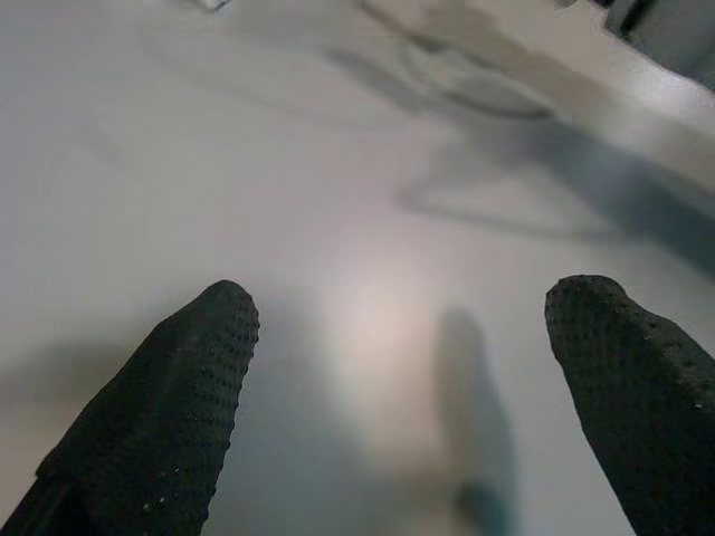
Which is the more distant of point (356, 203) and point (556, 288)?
point (356, 203)
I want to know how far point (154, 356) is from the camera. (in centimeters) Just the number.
6.7
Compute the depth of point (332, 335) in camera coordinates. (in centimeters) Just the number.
12.6
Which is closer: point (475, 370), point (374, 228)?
point (475, 370)
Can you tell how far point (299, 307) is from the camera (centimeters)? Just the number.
12.9
